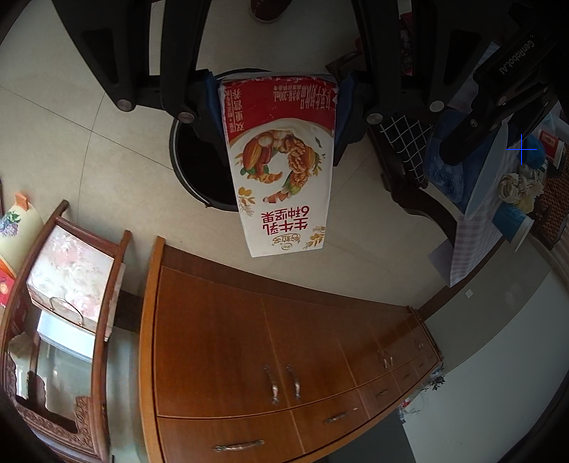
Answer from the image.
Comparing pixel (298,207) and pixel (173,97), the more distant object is pixel (298,207).
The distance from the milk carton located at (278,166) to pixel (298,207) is 0.027 m.
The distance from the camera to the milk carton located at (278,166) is 0.100 m.
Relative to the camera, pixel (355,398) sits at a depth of 0.604 m.
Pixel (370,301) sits 1.407 m from the camera.
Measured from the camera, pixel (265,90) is 0.075 m away.
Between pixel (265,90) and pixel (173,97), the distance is 0.036 m.
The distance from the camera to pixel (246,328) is 0.632 m.
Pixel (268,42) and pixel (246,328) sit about 0.814 m from each other.
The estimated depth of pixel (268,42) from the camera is 0.401 m.
